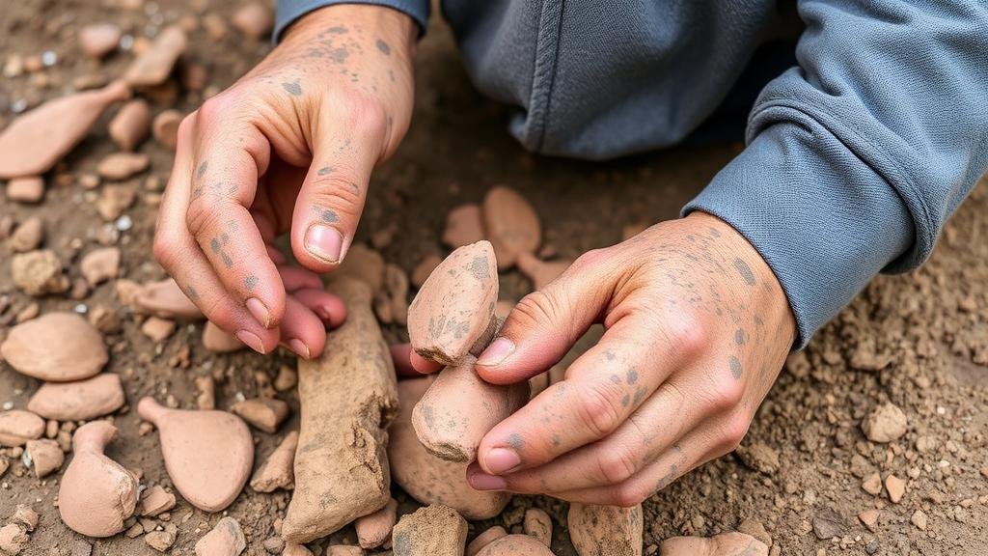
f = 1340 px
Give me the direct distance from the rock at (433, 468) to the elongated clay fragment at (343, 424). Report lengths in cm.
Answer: Approximately 5.3 centimeters.
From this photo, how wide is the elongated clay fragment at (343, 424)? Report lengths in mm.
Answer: About 46 millimeters.
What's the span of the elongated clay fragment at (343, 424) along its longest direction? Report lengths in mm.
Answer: Looks like 134 millimeters.
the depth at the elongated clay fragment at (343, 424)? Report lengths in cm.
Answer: 71.1 centimeters.
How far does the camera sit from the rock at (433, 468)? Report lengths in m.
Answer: The camera is 0.712 meters from the rock at (433, 468).
